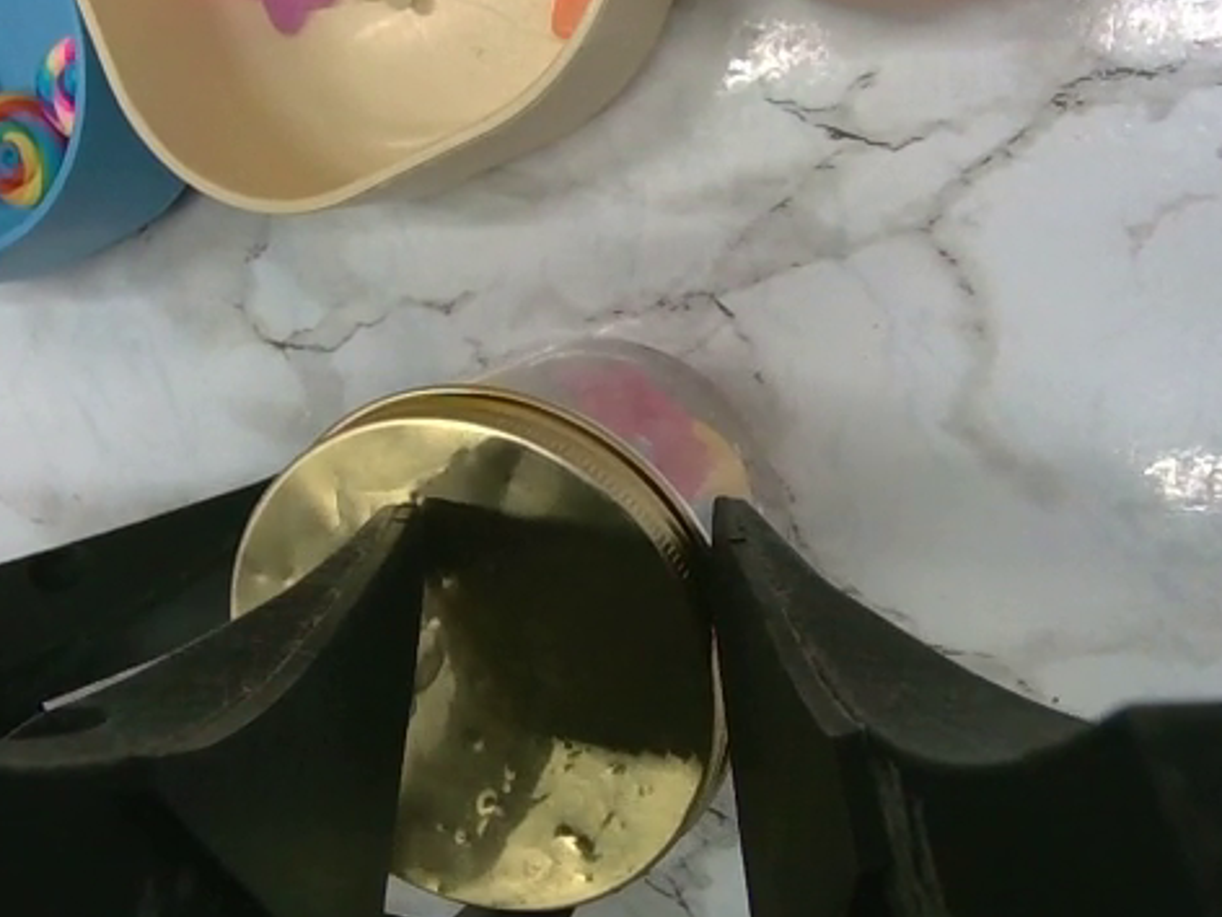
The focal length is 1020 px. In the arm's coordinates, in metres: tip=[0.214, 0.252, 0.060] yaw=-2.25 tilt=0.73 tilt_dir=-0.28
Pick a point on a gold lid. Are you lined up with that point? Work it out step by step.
Gold lid: pixel (565, 729)
Spot straight below the gripper: (568, 530)
Gap right in the picture ≈ 0.001 m
Gap up in the picture ≈ -0.029 m
Picture right, in the arm's axes = (cos(yaw), sin(yaw)) = (cos(-2.25), sin(-2.25)) = (-0.628, -0.778)
Picture up, in the arm's axes = (-sin(yaw), cos(yaw)) = (0.778, -0.628)
Move = gap right * picture right + gap up * picture up = 0.001 * (-0.628, -0.778) + (-0.029) * (0.778, -0.628) = (-0.023, 0.017) m
New position = tip + move = (0.214, 0.252) + (-0.023, 0.017) = (0.191, 0.269) m
Distance to move = sqrt((-0.023)^2 + 0.017^2) = 0.029 m
Lined up (within 0.02 m)? 0.029 >= 0.02, so no
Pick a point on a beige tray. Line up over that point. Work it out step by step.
Beige tray: pixel (278, 125)
Spot straight below the gripper: (568, 530)
Gap right in the picture ≈ -0.080 m
Gap up in the picture ≈ 0.061 m
Picture right, in the arm's axes = (cos(yaw), sin(yaw)) = (cos(-2.25), sin(-2.25)) = (-0.628, -0.778)
Picture up, in the arm's axes = (-sin(yaw), cos(yaw)) = (0.778, -0.628)
Move = gap right * picture right + gap up * picture up = -0.080 * (-0.628, -0.778) + 0.061 * (0.778, -0.628) = (0.098, 0.024) m
New position = tip + move = (0.214, 0.252) + (0.098, 0.024) = (0.312, 0.276) m
Distance to move = sqrt(0.098^2 + 0.024^2) = 0.101 m
Lined up already (within 0.02 m)? 0.101 >= 0.02, so no
